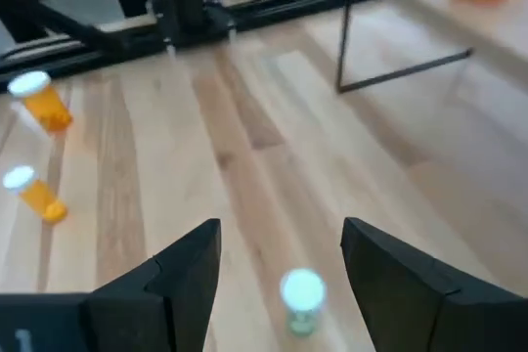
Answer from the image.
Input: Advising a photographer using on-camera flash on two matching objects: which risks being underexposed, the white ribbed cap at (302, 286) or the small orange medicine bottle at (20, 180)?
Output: The small orange medicine bottle
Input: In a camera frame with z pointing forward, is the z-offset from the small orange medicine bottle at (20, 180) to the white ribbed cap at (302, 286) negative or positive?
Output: Negative
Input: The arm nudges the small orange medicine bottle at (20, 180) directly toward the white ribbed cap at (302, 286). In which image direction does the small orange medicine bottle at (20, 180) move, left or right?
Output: Right
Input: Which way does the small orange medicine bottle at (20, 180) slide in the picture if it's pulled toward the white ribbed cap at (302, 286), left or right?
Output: Right
